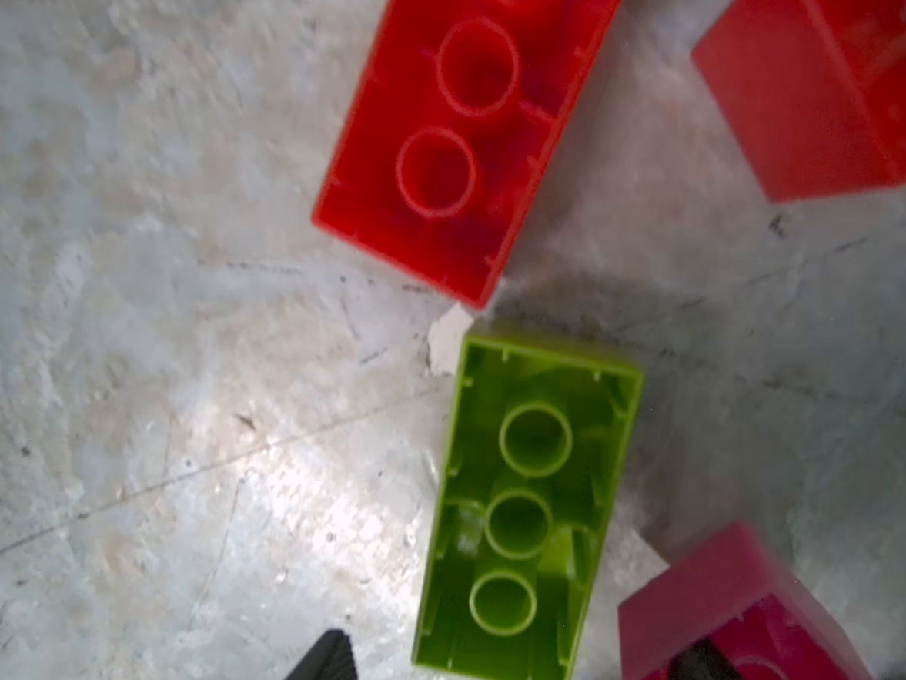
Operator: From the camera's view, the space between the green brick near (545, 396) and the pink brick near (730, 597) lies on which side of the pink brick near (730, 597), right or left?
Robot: Left
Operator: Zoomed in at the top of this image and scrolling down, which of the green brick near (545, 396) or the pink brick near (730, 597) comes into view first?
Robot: The green brick
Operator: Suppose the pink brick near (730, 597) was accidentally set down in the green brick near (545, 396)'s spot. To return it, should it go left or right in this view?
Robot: Right
